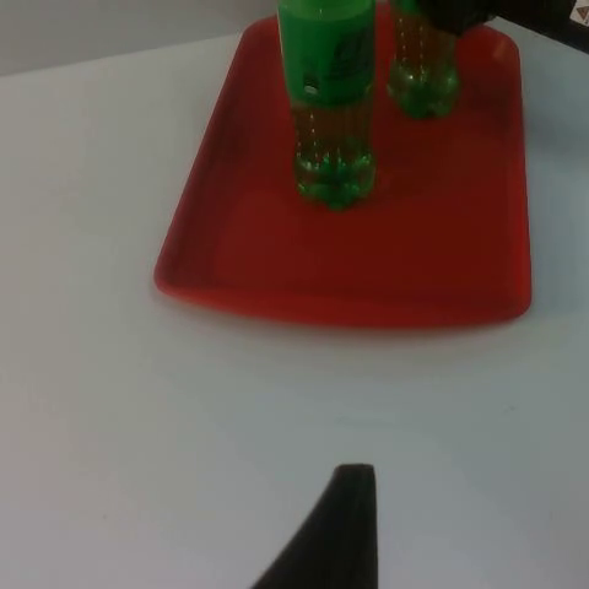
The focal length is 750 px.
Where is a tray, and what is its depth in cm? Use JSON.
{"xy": [432, 254], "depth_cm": 54.0}
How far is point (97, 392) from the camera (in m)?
0.46
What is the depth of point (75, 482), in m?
0.42
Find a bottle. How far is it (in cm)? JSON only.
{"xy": [325, 33], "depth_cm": 45.1}
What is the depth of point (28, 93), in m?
0.65
